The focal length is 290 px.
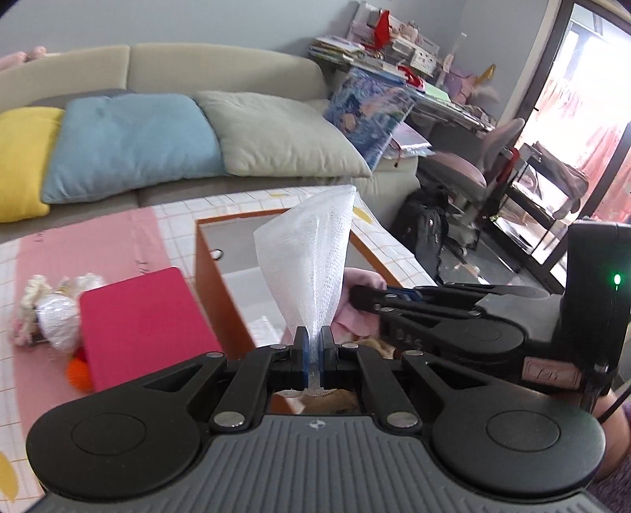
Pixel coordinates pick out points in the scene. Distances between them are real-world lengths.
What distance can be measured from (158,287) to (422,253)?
93.5cm

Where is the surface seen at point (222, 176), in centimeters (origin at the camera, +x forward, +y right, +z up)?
(62.8, -21.8, 19.9)

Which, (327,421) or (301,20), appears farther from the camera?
(301,20)

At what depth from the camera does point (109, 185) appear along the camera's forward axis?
0.452m

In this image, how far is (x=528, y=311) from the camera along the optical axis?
0.131 m

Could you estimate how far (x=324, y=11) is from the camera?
3.807ft

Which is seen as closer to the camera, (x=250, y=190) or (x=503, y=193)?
(x=250, y=190)

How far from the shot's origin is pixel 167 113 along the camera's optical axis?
0.563m

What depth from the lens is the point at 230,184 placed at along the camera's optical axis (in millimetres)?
638

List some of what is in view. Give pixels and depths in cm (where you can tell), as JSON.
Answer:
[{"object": "red-lidded box", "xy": [142, 319], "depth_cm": 22.1}, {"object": "orange ball", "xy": [79, 369], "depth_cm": 22.5}, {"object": "orange box", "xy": [215, 272], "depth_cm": 30.0}, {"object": "cream plush", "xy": [33, 288]}, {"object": "pink cloth", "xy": [359, 325]}, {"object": "pink mat", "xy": [91, 244], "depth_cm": 38.7}]

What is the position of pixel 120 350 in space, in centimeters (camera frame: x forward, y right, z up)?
(19.5, -16.2, -7.1)

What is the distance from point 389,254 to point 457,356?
0.521 meters

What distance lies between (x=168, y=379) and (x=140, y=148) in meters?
0.575

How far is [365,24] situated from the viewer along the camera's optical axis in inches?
49.97

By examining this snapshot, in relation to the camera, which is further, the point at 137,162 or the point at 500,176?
the point at 500,176

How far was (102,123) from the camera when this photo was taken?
46.7 centimetres

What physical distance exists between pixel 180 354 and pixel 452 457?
223 millimetres

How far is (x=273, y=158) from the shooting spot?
2.081 feet
